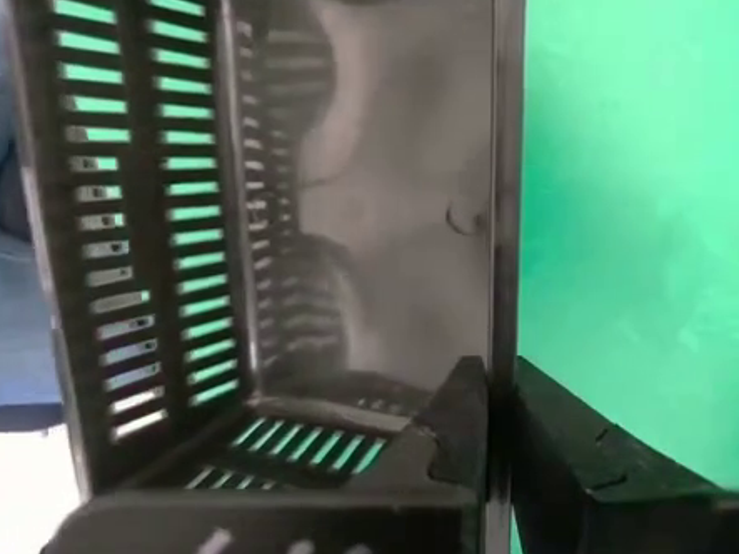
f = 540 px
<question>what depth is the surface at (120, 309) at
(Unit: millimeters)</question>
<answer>155 millimeters.</answer>
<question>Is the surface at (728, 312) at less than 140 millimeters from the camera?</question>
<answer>Nope.</answer>
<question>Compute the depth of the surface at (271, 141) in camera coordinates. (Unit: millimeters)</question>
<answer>179 millimeters.</answer>
